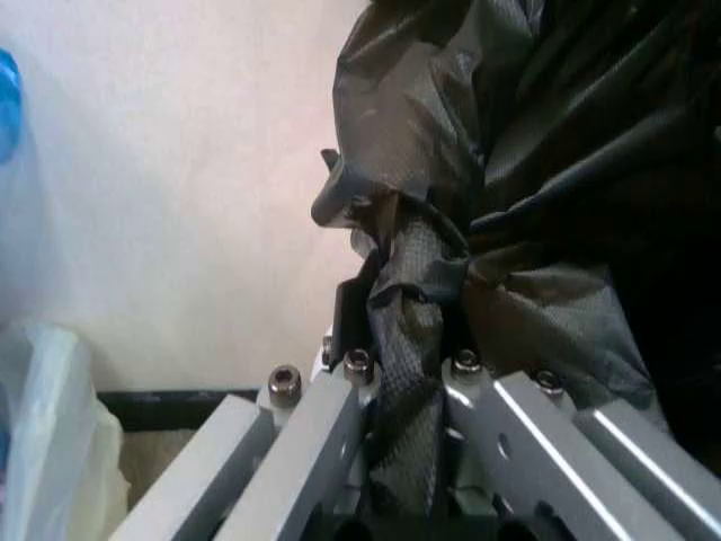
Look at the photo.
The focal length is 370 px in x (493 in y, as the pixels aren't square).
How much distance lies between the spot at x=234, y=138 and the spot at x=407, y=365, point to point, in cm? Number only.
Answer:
29.3
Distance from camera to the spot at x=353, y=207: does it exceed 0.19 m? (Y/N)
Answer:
N
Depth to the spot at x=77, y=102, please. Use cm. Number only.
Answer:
30.9
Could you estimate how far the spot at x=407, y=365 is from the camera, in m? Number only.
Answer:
0.096
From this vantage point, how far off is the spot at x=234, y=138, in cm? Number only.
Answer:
33.5
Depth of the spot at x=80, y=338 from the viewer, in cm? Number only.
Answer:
42.0
